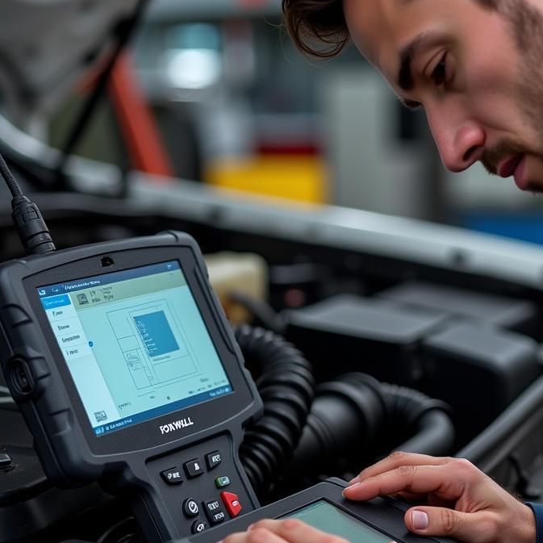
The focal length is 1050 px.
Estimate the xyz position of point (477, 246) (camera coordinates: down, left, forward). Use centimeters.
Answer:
(-6, -51, 261)

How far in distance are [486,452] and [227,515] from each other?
1.53ft

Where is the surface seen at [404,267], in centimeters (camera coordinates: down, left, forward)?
(-1, -32, 256)

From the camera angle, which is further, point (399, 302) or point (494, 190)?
point (494, 190)

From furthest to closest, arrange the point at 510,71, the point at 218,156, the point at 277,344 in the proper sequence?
the point at 218,156 → the point at 277,344 → the point at 510,71

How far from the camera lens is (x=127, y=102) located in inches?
142

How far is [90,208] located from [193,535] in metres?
1.31

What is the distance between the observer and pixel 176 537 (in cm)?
111

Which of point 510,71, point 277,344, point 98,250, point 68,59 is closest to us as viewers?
point 510,71

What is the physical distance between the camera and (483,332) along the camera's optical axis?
6.50ft

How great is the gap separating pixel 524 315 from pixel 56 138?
2414 millimetres

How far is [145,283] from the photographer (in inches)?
49.3

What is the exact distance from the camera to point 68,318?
115cm

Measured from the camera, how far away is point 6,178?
1.24 metres

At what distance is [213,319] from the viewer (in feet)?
4.25

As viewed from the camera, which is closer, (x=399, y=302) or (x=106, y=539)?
(x=106, y=539)

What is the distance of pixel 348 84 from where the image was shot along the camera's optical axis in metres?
7.25

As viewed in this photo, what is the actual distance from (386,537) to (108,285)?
42 cm

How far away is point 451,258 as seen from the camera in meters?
2.56

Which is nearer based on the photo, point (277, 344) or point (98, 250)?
point (98, 250)

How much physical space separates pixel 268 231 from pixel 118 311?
1.47m

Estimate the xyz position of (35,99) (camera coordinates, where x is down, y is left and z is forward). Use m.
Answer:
(-0.45, 0.62, 2.77)

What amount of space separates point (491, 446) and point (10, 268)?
746mm
